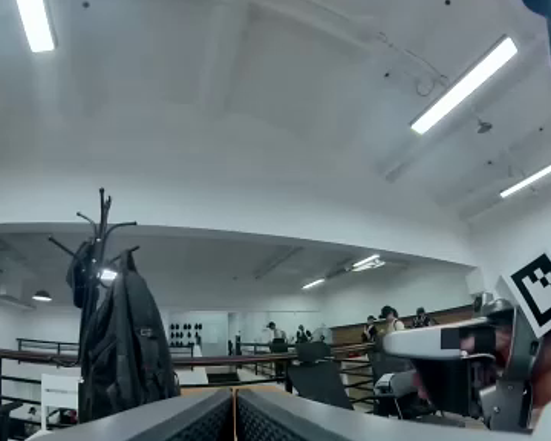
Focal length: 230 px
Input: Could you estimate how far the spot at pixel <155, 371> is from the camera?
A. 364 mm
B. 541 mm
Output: B
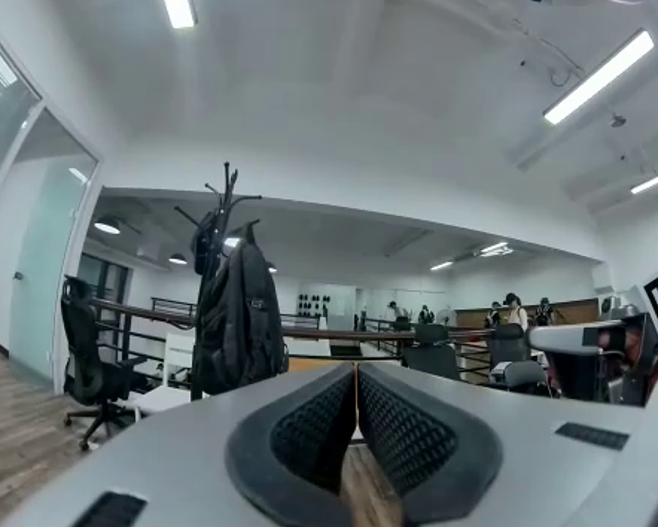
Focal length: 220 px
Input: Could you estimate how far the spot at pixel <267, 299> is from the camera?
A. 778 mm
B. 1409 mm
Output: A
